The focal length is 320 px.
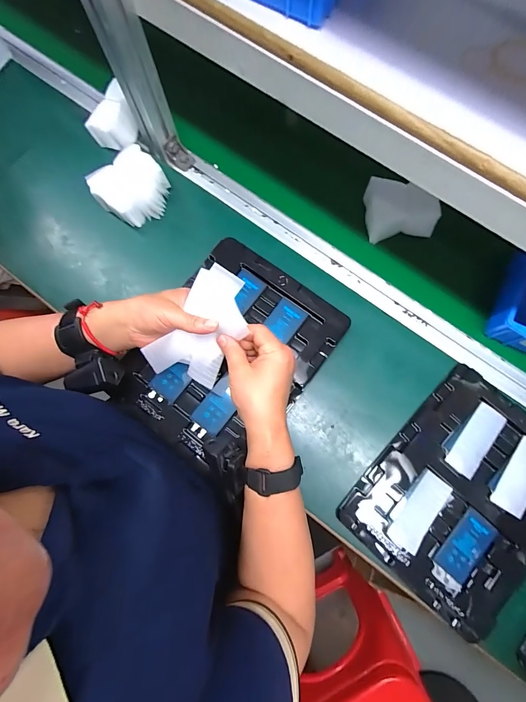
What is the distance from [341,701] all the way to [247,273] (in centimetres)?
81.0

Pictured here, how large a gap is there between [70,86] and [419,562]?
0.939m

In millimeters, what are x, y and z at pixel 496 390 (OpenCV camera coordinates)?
(326, 57, 431)

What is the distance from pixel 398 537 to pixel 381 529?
23mm

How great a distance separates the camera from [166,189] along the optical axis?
51.4cm

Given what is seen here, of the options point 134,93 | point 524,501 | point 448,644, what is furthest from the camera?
point 448,644

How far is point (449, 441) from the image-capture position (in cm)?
41.6

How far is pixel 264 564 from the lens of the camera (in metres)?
0.302

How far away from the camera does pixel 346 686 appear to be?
0.597 metres

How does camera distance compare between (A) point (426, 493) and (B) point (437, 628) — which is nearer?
(A) point (426, 493)

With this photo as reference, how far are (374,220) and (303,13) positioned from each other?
0.261 m

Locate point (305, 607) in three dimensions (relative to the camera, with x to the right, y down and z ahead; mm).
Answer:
(43, 258, 306)

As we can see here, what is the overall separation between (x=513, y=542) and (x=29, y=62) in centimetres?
108.6

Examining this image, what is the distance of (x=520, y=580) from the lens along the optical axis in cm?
37.6

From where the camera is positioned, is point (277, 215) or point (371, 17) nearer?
point (371, 17)

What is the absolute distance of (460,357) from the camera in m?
0.452

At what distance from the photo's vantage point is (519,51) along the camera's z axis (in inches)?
11.07

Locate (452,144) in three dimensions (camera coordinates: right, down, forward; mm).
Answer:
(161, -174, 271)

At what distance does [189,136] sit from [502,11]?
1.405 feet

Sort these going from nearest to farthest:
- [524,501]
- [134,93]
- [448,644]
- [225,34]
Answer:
[225,34]
[524,501]
[134,93]
[448,644]

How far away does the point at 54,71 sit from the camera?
59.5 centimetres

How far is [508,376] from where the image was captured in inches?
17.44

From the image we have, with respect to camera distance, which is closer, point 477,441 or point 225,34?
point 225,34
